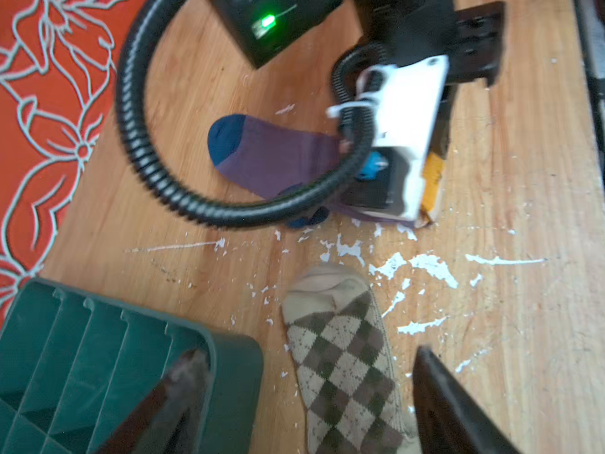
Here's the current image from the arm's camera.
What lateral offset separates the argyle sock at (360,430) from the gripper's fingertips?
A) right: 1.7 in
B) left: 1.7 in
A
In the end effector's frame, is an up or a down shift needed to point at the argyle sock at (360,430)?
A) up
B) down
B
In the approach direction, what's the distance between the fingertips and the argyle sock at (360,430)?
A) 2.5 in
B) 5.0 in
A
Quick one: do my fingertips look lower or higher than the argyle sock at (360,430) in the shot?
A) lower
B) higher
B
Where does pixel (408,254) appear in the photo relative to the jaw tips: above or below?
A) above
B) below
A
